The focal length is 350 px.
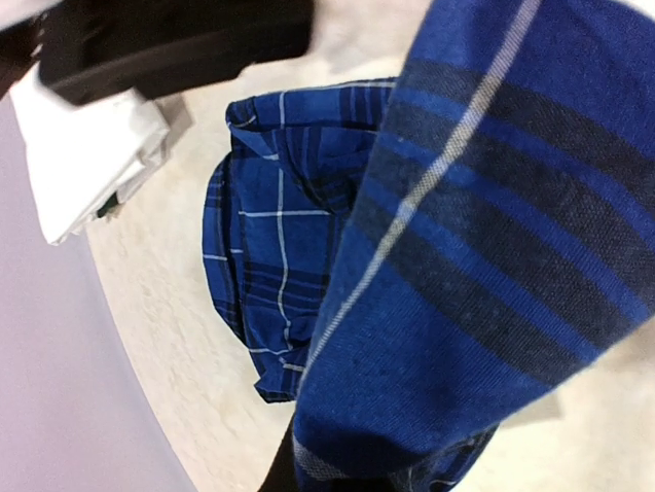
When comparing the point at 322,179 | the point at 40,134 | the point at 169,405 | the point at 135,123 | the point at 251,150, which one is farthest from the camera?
the point at 169,405

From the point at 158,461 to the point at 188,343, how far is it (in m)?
0.313

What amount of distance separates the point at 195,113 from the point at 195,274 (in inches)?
6.28

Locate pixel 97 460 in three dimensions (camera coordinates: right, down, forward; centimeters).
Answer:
(-36.0, 33.9, 39.6)

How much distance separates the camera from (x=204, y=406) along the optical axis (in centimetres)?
39.6

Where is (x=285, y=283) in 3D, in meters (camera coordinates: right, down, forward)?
(-0.032, 0.028, 0.264)

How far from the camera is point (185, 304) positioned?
1.187ft

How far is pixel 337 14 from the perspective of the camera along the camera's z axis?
214mm

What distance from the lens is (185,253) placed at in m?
0.343

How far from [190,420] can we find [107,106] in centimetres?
40.8

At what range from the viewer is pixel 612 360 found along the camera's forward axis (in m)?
0.173

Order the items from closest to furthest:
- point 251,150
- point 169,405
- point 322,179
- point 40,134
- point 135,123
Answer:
point 322,179
point 251,150
point 135,123
point 40,134
point 169,405

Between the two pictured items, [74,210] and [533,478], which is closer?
[533,478]

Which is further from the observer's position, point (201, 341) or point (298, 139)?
point (201, 341)

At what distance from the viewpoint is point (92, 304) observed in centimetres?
47.2

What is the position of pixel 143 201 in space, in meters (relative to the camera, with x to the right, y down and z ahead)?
(-0.213, -0.051, 0.365)

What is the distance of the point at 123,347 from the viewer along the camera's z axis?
1.634ft

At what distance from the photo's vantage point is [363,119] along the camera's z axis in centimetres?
18.7

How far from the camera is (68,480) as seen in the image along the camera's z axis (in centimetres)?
34.3

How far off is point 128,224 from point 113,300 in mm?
147

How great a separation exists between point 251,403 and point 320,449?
0.328 m

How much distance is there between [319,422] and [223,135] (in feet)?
0.904
